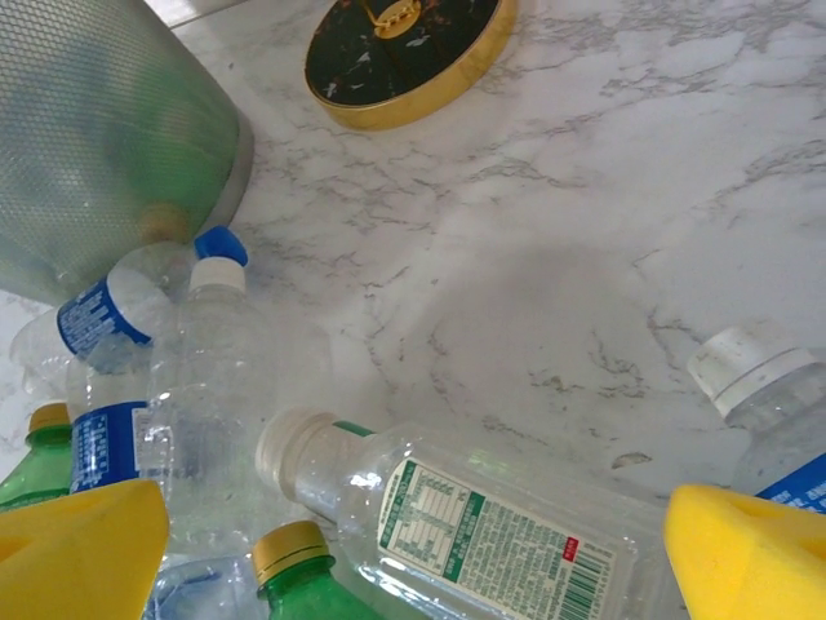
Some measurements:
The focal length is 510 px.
> To move the view from the Pocari Sweat bottle at 130,302 over to the green-labelled bottle at 293,561, should the camera pan right or left?
Right
> Would the NumPy slice img[:, :img.shape[1] // 2] include the labelled bottle at 764,381?
No
> Suppose the Pocari Sweat bottle at 130,302 slid a tiny bit left within the picture. Would its on-screen distance from the green-labelled bottle at 293,561 grow?
Yes
> During a left-to-right gripper sweep in the camera's view, is the labelled bottle at 764,381 reached before or after the gripper's present spot?
After
